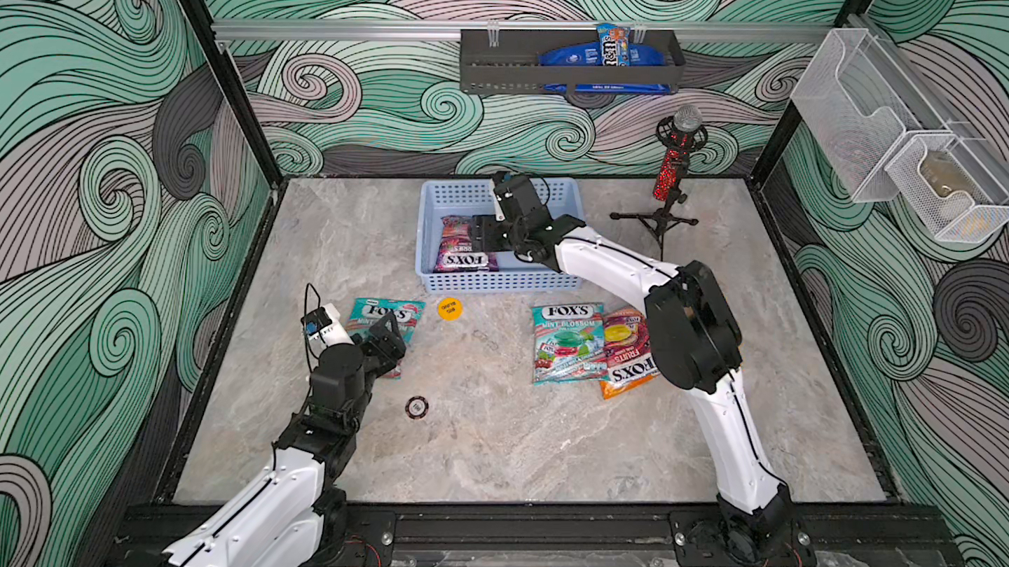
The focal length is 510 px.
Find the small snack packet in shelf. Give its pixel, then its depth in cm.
(614, 39), 92.7 cm
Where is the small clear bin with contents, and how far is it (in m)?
(937, 176), 0.689 m
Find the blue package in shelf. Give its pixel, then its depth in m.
(581, 54), 0.949 m
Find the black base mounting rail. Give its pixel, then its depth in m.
(890, 545), 0.749 m
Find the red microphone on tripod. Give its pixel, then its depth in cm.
(679, 135), 97.7 cm
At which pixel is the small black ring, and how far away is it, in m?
(416, 407), 0.878 m
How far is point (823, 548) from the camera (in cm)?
74.7
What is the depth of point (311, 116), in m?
1.156
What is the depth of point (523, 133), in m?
1.191
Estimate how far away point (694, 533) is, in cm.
73.0
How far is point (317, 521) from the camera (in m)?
0.625
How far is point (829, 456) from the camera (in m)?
0.830
